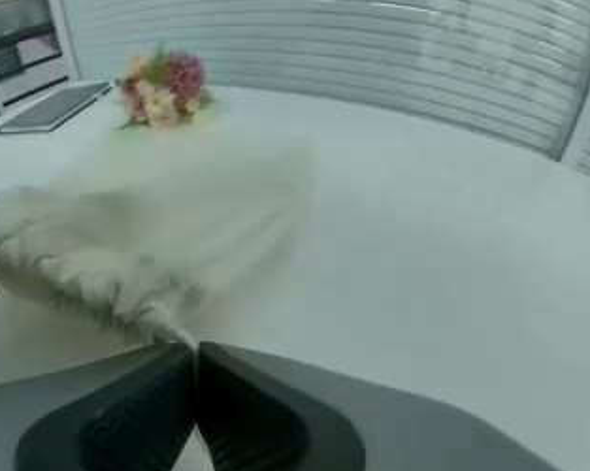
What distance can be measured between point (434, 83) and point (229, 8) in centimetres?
36.8

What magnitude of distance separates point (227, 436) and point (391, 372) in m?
0.10

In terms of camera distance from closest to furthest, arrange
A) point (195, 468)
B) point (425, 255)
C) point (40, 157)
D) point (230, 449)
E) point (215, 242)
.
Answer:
point (230, 449), point (195, 468), point (215, 242), point (425, 255), point (40, 157)

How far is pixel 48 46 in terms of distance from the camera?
1232 mm

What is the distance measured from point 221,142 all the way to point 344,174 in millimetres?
148

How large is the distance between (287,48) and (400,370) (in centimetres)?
48.5

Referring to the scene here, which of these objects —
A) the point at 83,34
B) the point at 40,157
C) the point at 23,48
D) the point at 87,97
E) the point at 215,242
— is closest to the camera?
the point at 215,242

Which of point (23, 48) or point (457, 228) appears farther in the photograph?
point (23, 48)

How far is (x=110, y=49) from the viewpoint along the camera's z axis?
49.8 centimetres

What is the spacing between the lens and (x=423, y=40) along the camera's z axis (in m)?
0.38

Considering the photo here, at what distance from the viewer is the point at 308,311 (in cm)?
18.0

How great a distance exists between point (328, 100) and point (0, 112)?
1680mm

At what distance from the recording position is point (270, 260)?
20.4 cm

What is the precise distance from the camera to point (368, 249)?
0.23 meters

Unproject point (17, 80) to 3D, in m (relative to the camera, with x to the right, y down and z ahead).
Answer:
(-1.767, -1.042, 1.108)

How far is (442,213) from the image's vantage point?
271 millimetres

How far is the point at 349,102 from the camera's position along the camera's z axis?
456 mm

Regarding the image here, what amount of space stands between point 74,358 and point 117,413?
114 mm

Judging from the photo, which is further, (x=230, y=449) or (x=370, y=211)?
(x=370, y=211)

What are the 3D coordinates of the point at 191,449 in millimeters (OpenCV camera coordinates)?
(-46, 115, 126)

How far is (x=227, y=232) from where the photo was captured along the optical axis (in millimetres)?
204

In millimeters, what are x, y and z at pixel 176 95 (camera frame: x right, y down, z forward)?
(-146, -184, 317)

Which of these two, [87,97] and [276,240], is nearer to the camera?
[276,240]
